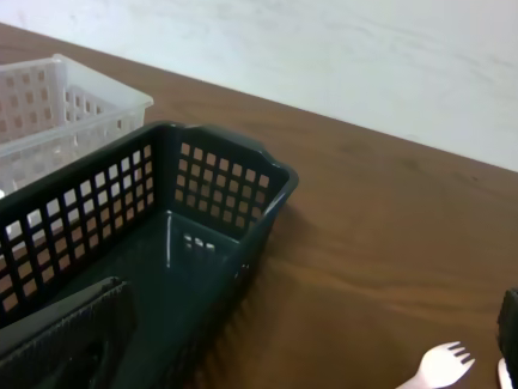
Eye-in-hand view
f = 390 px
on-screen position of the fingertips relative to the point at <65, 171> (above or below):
below
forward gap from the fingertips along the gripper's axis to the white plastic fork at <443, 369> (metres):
0.123
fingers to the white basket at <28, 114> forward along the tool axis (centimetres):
27.9
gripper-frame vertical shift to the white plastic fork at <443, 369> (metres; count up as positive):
-0.174
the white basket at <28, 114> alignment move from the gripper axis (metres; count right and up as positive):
(-0.271, -0.030)
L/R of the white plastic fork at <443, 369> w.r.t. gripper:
right
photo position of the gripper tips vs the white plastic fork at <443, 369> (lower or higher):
higher
